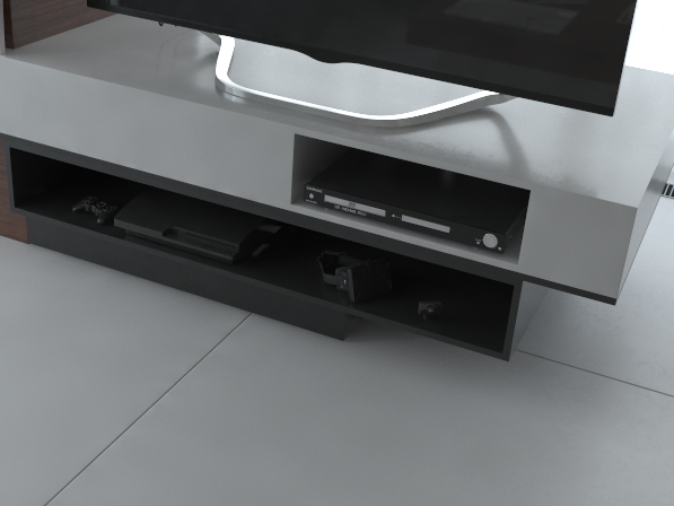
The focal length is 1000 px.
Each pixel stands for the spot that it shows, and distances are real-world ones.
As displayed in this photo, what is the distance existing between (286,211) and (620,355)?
830mm

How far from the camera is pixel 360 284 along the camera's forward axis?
211 centimetres

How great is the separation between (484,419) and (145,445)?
0.67 m

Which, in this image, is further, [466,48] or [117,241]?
[117,241]

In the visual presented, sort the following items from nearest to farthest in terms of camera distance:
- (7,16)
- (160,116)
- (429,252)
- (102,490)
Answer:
(102,490) → (429,252) → (160,116) → (7,16)

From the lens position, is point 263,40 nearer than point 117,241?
Yes

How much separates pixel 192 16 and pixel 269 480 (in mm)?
1040

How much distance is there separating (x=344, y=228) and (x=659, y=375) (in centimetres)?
78

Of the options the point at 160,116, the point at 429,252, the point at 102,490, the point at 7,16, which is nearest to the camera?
the point at 102,490

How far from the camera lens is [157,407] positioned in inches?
77.7

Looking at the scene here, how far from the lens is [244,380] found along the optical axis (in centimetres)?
207

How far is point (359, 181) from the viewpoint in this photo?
6.75 ft

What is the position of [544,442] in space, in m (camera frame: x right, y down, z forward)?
(0.41, 0.37, 1.96)

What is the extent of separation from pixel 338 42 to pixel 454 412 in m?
0.80

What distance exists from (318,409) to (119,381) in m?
0.41

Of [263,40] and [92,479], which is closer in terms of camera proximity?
[92,479]

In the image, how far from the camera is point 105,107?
216cm

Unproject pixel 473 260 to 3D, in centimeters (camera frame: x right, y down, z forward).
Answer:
(26, 1, 193)

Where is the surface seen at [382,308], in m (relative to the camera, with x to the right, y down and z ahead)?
(0.10, 0.12, 2.11)

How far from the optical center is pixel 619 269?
5.94 feet

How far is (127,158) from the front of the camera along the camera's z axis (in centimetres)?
219

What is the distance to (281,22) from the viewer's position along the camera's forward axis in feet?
6.98

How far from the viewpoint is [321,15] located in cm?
208
